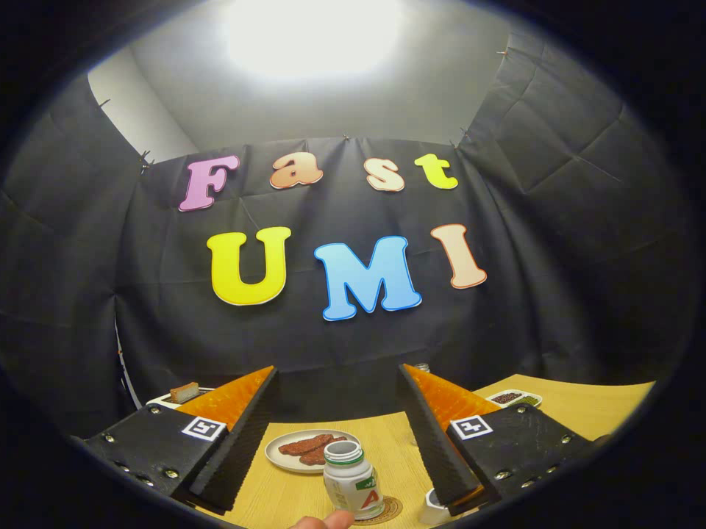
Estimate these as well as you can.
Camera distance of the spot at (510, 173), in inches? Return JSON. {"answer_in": 35.6}
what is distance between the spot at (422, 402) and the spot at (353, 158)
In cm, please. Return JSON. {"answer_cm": 118.1}
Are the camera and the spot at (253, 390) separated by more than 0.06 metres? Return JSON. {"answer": true}
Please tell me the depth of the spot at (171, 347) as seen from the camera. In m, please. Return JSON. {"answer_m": 0.624}
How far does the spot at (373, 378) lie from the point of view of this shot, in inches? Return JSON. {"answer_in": 27.8}
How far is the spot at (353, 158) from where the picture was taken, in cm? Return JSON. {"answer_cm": 106.8}
